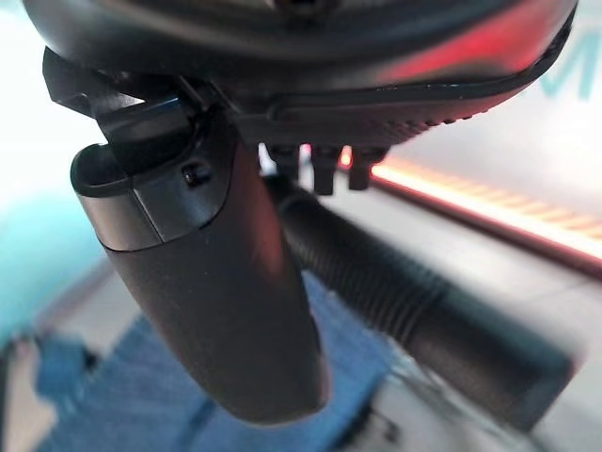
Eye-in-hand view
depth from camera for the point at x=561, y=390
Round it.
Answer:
Estimated at 6 cm.
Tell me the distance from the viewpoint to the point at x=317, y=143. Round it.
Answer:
Approximately 8 cm.
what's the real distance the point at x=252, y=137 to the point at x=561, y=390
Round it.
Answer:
I'd say 9 cm.
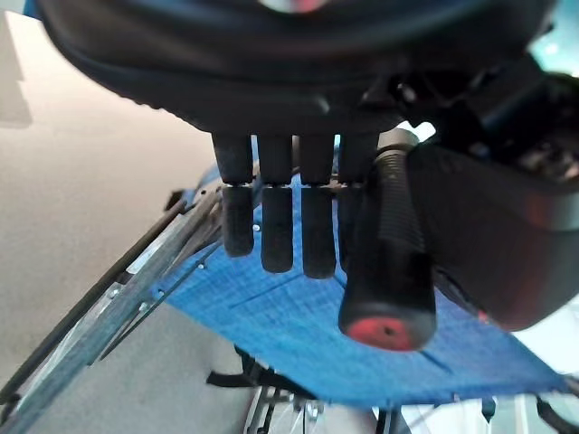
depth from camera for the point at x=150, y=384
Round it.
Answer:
Estimated at 67 cm.
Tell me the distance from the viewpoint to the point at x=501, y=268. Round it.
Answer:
Approximately 6 cm.
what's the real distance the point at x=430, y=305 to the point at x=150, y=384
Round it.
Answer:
I'd say 81 cm.
